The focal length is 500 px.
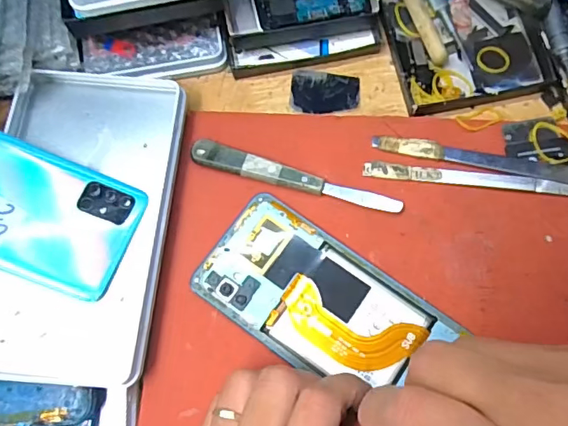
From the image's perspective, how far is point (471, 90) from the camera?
325mm

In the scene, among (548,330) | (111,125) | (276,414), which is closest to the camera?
(276,414)

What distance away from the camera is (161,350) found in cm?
28.9

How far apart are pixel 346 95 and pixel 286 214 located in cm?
9.4

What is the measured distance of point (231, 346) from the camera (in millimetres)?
287

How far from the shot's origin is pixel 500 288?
285 millimetres

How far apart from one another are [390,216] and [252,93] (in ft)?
0.41

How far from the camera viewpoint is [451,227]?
0.30m

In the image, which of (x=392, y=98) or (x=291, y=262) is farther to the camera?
(x=392, y=98)

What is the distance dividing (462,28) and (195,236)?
22.9 cm

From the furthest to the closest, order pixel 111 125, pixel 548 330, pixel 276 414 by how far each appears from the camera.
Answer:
pixel 111 125
pixel 548 330
pixel 276 414

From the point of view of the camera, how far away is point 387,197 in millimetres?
302

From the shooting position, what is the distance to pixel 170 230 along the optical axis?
30.6 cm

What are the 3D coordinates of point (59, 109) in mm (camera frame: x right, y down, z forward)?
(-138, -64, 318)

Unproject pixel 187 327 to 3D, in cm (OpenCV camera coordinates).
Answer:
(-5.5, 6.6, 29.2)

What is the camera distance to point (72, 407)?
274mm

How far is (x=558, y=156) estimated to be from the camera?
0.988 ft

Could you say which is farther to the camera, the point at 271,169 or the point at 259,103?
the point at 259,103

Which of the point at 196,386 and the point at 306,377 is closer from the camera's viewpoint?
the point at 306,377

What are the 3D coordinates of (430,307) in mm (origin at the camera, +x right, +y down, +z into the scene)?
(84, 54, 280)

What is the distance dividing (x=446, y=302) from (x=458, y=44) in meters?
0.17

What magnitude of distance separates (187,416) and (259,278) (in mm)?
85

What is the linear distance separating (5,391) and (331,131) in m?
0.24
